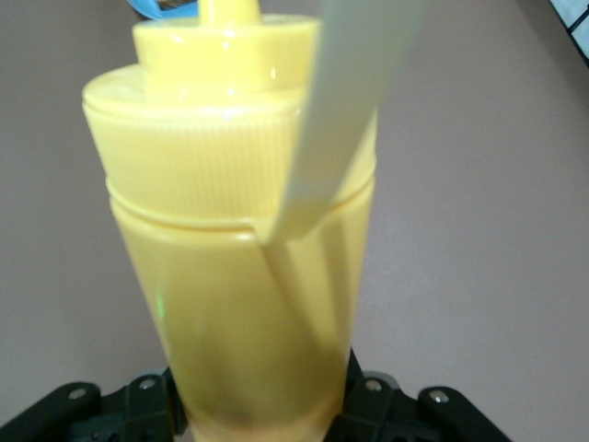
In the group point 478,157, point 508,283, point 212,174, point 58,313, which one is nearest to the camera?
point 212,174

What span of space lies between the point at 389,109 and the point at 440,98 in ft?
0.212

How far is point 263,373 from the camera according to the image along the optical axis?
0.089 metres

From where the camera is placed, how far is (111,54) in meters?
0.522

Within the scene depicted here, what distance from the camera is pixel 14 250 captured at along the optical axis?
0.488m

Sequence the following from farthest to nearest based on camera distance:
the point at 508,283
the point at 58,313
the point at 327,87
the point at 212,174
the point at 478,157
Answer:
the point at 58,313
the point at 478,157
the point at 508,283
the point at 327,87
the point at 212,174

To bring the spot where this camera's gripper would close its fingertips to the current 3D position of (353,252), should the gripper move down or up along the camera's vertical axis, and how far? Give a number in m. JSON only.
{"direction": "up", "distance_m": 0.040}

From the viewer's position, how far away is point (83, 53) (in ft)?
1.733

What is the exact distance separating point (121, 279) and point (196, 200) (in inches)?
17.94

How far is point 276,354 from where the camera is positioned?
86mm

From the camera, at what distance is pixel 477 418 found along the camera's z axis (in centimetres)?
9.7

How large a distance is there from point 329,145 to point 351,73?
0.115m

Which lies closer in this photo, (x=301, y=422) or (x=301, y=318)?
(x=301, y=318)

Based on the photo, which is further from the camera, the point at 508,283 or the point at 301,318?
the point at 508,283

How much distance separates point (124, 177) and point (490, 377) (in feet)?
1.449

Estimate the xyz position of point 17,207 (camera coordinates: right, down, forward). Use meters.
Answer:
(-0.395, -0.021, 0.499)

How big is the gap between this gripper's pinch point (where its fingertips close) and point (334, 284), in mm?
58

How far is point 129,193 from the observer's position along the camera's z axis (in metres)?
0.070

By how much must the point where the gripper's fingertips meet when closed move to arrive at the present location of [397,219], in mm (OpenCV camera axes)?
(132, -63, 266)

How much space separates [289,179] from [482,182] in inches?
16.59

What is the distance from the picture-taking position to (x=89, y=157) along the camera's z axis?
0.498m

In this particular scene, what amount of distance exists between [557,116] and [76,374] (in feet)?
2.221

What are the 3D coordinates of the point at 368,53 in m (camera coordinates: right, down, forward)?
(0.061, -0.144, 0.303)

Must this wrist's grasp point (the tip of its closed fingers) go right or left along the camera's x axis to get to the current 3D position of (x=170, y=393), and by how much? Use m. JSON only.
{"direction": "left", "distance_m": 0.029}

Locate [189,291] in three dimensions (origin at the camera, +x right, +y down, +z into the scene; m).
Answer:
(-0.023, 0.015, 0.076)

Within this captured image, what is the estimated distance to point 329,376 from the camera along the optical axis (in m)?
0.103

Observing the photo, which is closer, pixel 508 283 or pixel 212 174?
pixel 212 174
